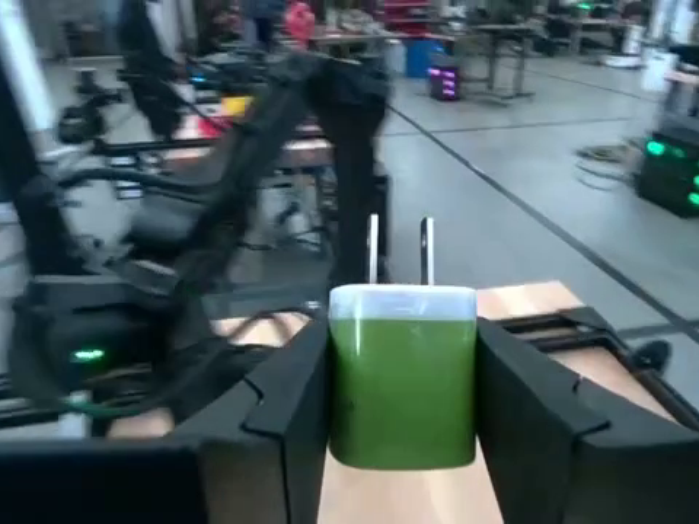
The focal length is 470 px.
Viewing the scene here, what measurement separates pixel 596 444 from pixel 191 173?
352 mm

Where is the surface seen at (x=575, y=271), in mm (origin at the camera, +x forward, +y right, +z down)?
(2599, 1261, 52)

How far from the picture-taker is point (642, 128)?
15.210 feet

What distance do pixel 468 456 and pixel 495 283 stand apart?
2.548 meters

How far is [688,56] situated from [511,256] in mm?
2161

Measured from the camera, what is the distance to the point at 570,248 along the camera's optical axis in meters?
2.837

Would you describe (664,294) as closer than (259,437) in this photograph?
No

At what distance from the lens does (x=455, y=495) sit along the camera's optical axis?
1.687 ft

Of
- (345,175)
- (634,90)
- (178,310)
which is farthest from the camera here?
(634,90)

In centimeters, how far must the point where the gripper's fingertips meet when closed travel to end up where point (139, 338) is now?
25.3

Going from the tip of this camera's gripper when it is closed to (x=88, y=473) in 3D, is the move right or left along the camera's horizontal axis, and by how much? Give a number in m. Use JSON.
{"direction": "left", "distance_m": 0.032}

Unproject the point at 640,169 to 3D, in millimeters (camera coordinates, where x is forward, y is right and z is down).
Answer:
(3473, 2178, -693)

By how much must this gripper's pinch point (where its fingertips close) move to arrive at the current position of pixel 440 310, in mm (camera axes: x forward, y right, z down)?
(-17, 5, -8)

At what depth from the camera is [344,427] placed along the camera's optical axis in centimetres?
9.3

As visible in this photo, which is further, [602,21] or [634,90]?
[602,21]

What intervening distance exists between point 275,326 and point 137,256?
0.461 m

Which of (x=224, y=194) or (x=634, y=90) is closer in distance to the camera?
(x=224, y=194)

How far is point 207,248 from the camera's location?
1.125ft

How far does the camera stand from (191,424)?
0.206 feet

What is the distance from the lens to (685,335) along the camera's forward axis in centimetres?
208.1

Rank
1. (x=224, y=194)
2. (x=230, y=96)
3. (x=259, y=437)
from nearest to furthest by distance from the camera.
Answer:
(x=259, y=437) → (x=224, y=194) → (x=230, y=96)

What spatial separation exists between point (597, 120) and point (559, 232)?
2742mm

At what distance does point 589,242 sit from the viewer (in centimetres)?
288.5

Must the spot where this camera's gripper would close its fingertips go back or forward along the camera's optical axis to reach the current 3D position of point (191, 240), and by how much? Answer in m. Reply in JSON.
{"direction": "forward", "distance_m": 0.224}

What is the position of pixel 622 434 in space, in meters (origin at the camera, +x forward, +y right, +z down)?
(0.057, 0.033, 0.021)

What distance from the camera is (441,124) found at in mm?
5378

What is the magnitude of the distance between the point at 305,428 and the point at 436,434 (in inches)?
1.28
